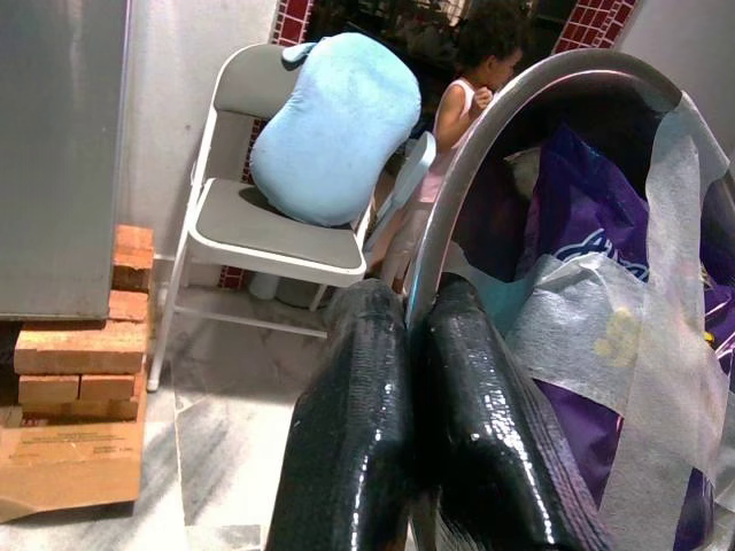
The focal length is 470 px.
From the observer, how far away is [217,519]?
84.4 cm

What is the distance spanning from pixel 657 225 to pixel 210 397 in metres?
1.07

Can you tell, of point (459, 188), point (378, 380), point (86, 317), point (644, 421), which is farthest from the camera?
point (86, 317)

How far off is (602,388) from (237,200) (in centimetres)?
102.7

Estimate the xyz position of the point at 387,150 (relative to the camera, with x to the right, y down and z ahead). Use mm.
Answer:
(49, -277, 1067)

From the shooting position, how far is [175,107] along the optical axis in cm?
110.1

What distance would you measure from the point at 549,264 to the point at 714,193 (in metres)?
0.07

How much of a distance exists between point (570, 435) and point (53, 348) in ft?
3.05

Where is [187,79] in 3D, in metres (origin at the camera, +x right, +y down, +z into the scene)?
(-0.419, -0.448, 1.078)

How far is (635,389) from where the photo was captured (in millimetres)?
106

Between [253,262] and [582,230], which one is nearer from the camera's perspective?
[582,230]

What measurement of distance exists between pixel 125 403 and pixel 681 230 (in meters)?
1.01

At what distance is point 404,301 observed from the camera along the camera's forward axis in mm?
84

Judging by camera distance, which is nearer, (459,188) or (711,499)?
(459,188)

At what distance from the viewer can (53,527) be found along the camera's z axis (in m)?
0.76

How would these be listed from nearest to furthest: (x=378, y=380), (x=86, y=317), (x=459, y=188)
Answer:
(x=378, y=380), (x=459, y=188), (x=86, y=317)

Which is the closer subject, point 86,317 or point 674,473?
point 674,473

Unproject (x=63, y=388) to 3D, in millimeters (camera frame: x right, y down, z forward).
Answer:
(-558, 217, 847)

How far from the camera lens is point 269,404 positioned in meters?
1.09

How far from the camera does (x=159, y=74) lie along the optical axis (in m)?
1.05

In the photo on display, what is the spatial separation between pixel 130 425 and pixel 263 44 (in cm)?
88.7

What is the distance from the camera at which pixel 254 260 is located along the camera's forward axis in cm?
88.6

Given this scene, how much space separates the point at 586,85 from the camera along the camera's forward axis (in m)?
0.12
